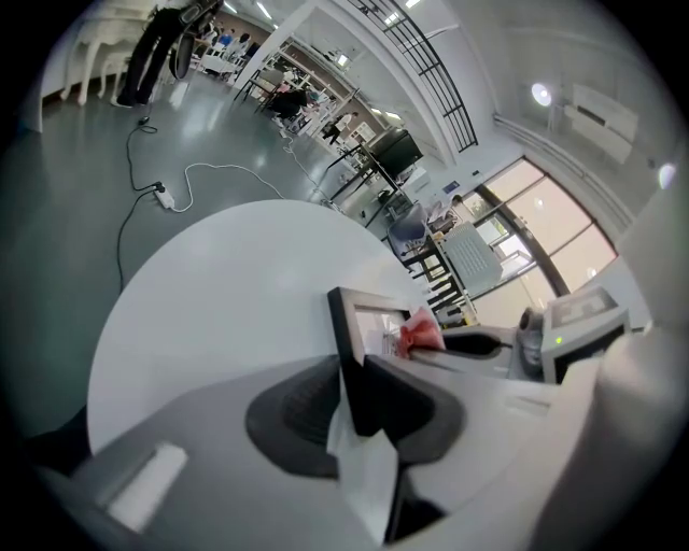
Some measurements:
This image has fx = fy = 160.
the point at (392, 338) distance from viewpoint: 182 mm
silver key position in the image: Not in the image
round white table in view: Yes
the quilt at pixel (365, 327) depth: Not in the image
